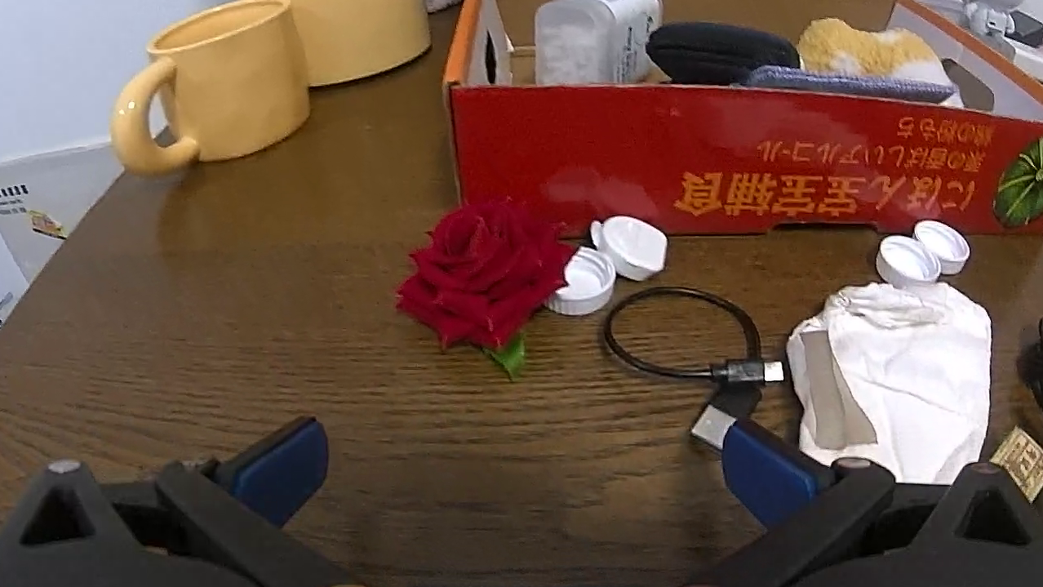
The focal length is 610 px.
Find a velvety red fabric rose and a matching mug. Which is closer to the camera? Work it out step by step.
Velvety red fabric rose: pixel (491, 264), depth ≈ 19.6 cm
Matching mug: pixel (228, 76), depth ≈ 29.8 cm
Comparison: 19.6 < 29.8
Closer to the camera: velvety red fabric rose
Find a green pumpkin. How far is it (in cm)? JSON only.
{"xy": [1040, 172], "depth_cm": 22.2}
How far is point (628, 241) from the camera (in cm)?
23.3
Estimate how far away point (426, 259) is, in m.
0.203
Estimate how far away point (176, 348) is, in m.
0.214
